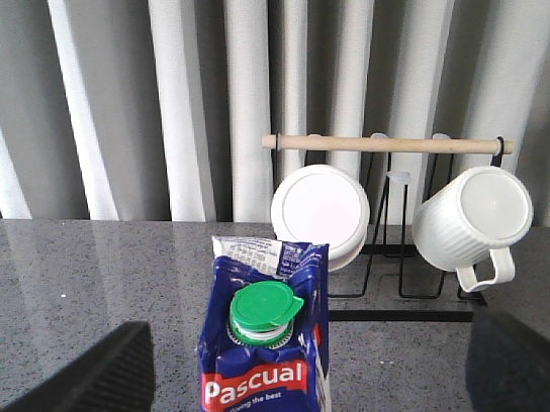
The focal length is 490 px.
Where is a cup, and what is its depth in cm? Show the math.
Position in the image: (470, 222)
Opposite edges: (436, 266), (528, 193)
Apparent span = sqrt((528 - 436)**2 + (266 - 193)**2) = 117 px
Physical span ~ 11.1 cm
Depth = focal length * physical span / apparent span = 490 * 11.1 / 117 = 46.5 cm
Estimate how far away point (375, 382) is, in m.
0.44
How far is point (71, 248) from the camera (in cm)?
60.2
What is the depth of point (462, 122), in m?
0.67
